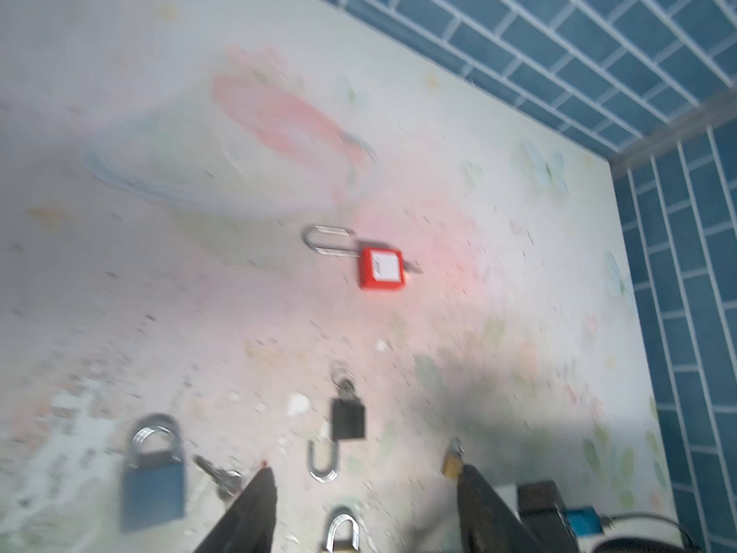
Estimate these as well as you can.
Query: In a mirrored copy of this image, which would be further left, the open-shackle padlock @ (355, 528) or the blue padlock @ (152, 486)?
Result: The open-shackle padlock.
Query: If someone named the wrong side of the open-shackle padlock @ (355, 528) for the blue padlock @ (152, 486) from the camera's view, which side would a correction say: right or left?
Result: Left.
